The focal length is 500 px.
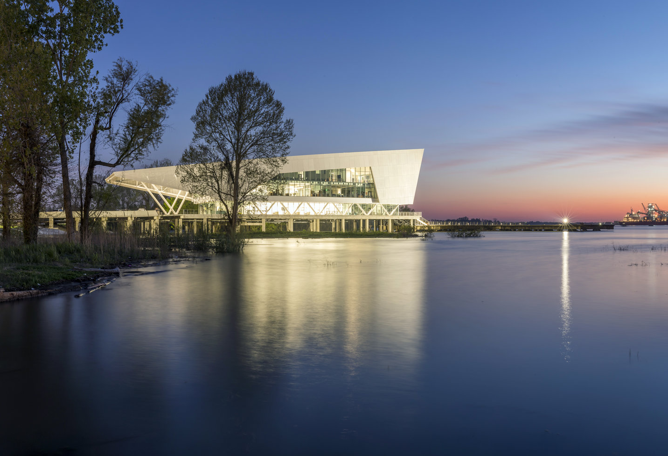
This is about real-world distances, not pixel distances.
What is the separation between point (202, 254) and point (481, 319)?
78.8 feet

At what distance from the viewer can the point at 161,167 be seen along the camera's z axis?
7729 cm

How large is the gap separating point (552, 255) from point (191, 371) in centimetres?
3124

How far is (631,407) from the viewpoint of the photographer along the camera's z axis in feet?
17.3

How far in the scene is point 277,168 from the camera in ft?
128

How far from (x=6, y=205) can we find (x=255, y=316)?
16521 mm

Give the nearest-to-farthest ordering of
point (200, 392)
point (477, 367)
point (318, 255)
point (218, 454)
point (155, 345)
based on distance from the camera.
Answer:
point (218, 454), point (200, 392), point (477, 367), point (155, 345), point (318, 255)

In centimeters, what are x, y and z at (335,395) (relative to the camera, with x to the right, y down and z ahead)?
(2, 182, 549)

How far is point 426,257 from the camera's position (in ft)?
102

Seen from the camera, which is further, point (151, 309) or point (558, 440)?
point (151, 309)

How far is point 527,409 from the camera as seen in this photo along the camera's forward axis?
16.9 feet

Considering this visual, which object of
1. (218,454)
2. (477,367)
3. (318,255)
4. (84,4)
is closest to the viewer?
(218,454)

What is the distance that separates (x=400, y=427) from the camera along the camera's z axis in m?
4.67

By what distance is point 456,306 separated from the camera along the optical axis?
12.2 m

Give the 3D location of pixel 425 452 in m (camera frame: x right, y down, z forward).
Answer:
(0.77, 1.88, 4.24)

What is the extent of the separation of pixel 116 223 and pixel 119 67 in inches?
618

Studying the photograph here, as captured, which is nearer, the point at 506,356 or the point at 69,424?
the point at 69,424

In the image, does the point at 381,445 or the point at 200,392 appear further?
the point at 200,392

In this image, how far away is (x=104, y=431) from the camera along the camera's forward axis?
458 cm

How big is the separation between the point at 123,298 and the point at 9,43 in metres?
13.9

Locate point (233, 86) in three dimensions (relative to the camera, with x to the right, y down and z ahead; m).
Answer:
(-7.46, -10.48, 37.18)

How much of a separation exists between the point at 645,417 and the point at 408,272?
16.4 metres

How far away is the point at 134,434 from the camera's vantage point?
452cm
